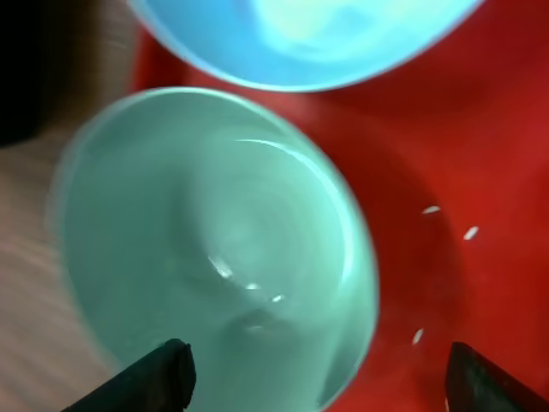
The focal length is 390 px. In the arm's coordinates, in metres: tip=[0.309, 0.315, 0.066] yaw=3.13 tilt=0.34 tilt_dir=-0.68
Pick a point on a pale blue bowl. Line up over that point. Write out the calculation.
Pale blue bowl: at (251, 41)
Spot straight below the gripper: (358, 271)
Gap right in the image ~ -0.043 m
Gap up in the image ~ 0.088 m
Image right, in the arm's axes = (cos(yaw), sin(yaw)) = (cos(3.13), sin(3.13)) = (-1.000, 0.012)
Image up, in the arm's axes = (-sin(yaw), cos(yaw)) = (-0.012, -1.000)
Move = gap right * image right + gap up * image up = -0.043 * (-1.000, 0.012) + 0.088 * (-0.012, -1.000) = (0.042, -0.089) m
Target = tip + move = (0.309, 0.315) + (0.042, -0.089) = (0.351, 0.226) m
Distance to move = sqrt(0.042**2 + (-0.089)**2) = 0.098 m
Lined up before the move (within 0.02 m)? 0.098 >= 0.02, so no
